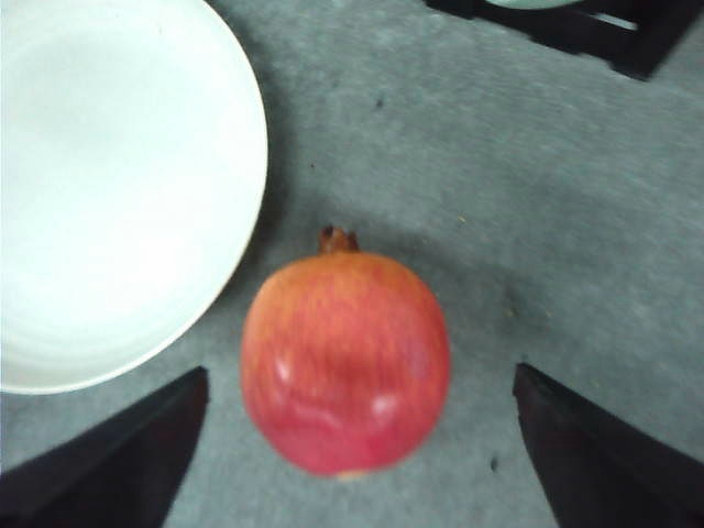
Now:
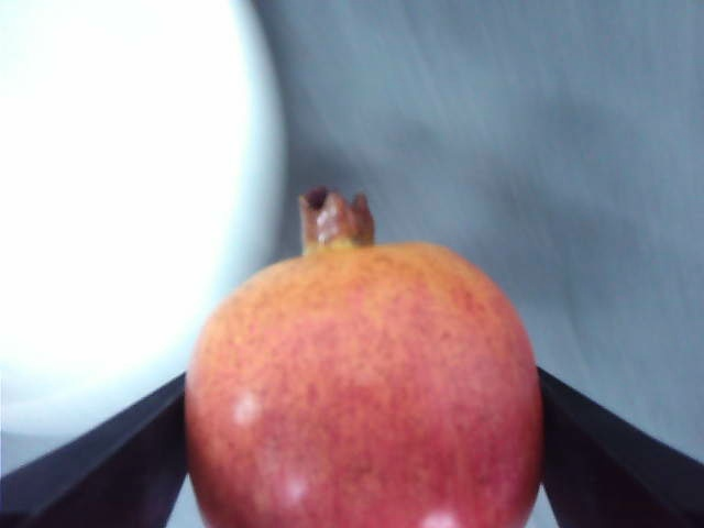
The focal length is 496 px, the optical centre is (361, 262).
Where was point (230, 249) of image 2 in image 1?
[231, 256]
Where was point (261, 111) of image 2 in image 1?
[255, 152]
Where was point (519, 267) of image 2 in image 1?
[461, 262]
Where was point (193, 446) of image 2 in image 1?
on the gripper
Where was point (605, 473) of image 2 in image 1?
on the gripper
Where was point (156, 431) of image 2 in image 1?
on the gripper
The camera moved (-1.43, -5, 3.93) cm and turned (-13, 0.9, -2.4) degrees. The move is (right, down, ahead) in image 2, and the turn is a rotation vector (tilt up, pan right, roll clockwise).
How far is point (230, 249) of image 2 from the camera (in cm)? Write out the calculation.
Same point in image 1: (231, 256)
Lens distortion: small
With the camera's turn undone = (231, 256) rotated by (13, -0.9, 2.4) degrees = (221, 135)
Shift in y = 135 - 249 = -114 px
Pixels from centre = 135 - 262 = -127 px
Depth = (focal length * move down - pixels from centre * move ahead) / shift = (496 * (-5) - (-127) * 3.93) / (-114) = (-2480 - (-499.11)) / (-114) = -1980.89 / (-114) = 17.4 cm
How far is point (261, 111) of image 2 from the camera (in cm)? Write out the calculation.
Same point in image 1: (255, 152)
Lens distortion: small
With the camera's turn undone = (255, 152) rotated by (13, -0.9, 2.4) degrees = (245, 20)
Shift in y = 20 - 111 = -91 px
Pixels from centre = 20 - 262 = -242 px
Depth = (focal length * move down - pixels from centre * move ahead) / shift = (496 * (-5) - (-242) * 3.93) / (-91) = (-2480 - (-951.06)) / (-91) = -1528.94 / (-91) = 16.8 cm
